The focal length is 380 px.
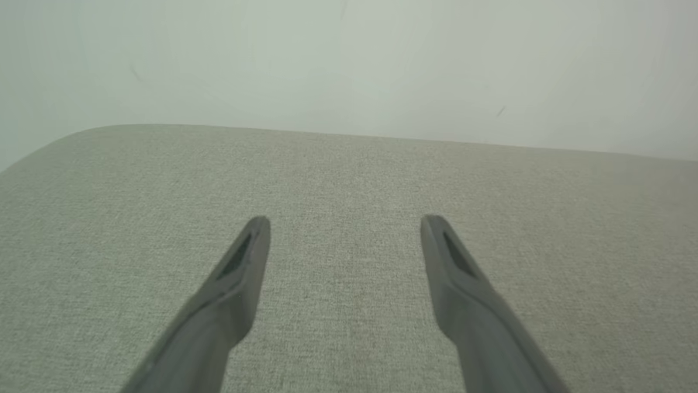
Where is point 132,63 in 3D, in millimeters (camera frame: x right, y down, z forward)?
(-342, -211, 590)

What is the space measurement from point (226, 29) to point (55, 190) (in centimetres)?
35.8

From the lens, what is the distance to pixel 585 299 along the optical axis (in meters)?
0.240

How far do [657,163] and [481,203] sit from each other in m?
0.309

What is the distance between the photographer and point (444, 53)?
0.596 m

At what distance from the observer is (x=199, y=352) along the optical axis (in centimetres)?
6.7

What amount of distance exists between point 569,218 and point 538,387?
302mm

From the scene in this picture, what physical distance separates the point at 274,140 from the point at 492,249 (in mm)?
275

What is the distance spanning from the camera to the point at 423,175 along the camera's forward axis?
373 millimetres

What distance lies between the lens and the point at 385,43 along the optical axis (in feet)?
1.925

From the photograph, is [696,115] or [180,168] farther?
[696,115]

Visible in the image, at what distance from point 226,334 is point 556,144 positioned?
716mm

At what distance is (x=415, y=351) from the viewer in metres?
0.203

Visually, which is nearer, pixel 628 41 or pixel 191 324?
pixel 191 324

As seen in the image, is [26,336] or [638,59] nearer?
[26,336]

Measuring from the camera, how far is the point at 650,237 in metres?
0.304

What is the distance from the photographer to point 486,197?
339mm

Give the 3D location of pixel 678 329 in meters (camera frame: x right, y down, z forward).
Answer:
(0.206, 0.083, 0.225)

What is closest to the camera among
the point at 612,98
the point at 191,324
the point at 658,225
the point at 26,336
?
the point at 191,324

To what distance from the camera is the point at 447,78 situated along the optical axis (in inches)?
24.10

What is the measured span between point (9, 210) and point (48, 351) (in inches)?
6.99

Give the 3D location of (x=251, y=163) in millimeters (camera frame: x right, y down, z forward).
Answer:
(-97, -32, 376)

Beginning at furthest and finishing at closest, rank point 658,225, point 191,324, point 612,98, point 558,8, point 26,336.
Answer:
point 612,98 → point 558,8 → point 658,225 → point 26,336 → point 191,324
